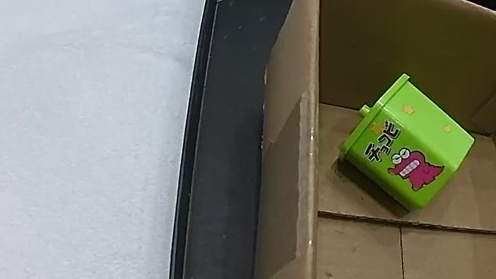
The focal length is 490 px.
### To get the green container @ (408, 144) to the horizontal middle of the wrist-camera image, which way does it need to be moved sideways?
left

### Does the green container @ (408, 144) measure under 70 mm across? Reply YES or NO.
YES

